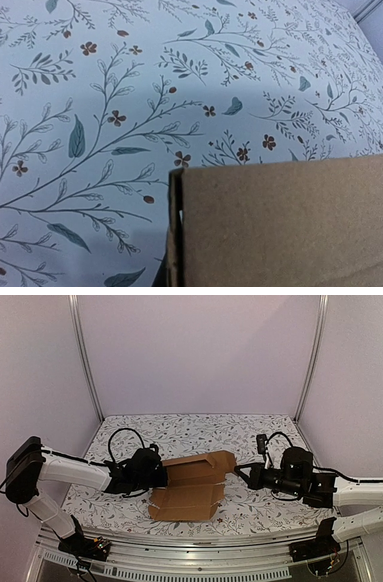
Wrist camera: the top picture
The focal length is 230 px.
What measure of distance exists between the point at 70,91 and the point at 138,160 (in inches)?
3.25

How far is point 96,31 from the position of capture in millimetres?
198

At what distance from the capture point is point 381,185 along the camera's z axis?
5.5 cm

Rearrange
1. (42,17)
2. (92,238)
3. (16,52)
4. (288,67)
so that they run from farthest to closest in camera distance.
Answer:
(288,67)
(42,17)
(16,52)
(92,238)

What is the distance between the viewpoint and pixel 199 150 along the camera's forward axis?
19.3cm

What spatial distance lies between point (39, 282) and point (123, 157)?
11.6 centimetres

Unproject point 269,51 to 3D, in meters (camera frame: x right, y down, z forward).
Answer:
(0.104, -0.122, 0.276)

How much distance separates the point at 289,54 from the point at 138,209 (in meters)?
0.282

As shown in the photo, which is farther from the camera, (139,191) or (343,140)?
(343,140)

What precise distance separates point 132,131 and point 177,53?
98mm

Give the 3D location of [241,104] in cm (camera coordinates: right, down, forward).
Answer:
(5.1, -3.9, 22.5)

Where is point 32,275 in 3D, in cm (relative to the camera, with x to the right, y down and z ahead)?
(-11.0, 9.4, 11.7)

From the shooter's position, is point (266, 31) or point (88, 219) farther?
point (266, 31)

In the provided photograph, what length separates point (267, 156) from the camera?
215 millimetres

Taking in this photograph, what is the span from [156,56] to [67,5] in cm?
12.6

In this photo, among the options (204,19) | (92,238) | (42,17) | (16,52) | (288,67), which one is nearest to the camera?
(92,238)

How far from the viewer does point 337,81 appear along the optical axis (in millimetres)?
319

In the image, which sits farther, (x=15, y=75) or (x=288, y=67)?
(x=288, y=67)

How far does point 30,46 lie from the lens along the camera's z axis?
0.169 meters

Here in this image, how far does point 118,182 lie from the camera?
0.162 metres

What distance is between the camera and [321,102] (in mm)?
279

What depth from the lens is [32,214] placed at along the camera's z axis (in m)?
0.131

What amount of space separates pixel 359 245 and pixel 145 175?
0.486 feet
